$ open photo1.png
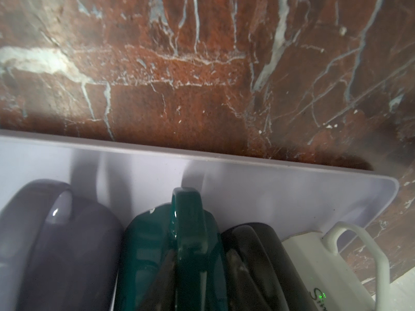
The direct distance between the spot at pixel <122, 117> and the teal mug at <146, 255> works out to 81 millimeters.
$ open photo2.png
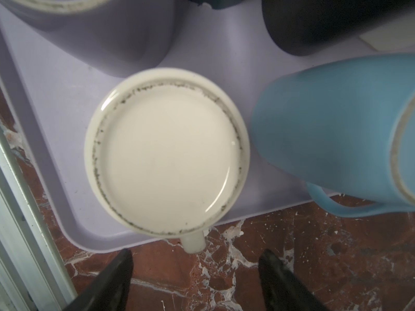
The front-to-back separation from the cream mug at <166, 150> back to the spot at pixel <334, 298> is 168 millimeters.
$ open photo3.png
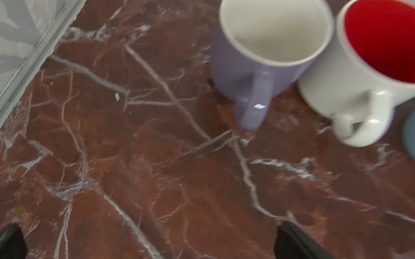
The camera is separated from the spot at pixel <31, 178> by 227 millimeters.
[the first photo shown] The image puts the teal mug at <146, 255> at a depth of 108 millimeters.
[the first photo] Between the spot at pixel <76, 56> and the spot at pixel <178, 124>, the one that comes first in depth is the spot at pixel <76, 56>.
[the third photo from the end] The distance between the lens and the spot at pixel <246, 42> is 95 millimeters.
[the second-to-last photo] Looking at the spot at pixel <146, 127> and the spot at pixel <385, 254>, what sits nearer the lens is the spot at pixel <146, 127>.
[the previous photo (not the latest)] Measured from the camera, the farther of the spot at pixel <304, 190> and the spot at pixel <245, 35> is the spot at pixel <304, 190>.
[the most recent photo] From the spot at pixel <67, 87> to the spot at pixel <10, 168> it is 94 millimeters.
